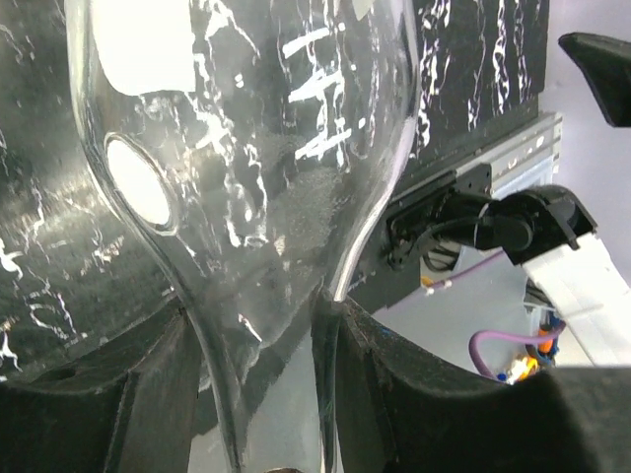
(1) Given 4.6 inches, is the spot at pixel <170, 422> nearer the camera than that? Yes or no?
Solution: yes
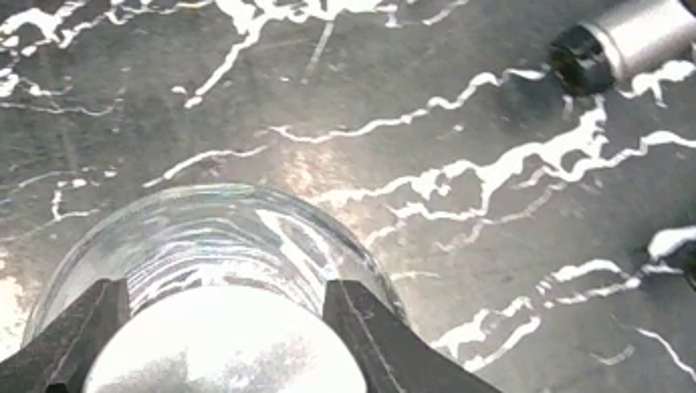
(2) Given 6 inches, is the spot at pixel <239, 377> nearer the camera than that? Yes or no?
Solution: yes
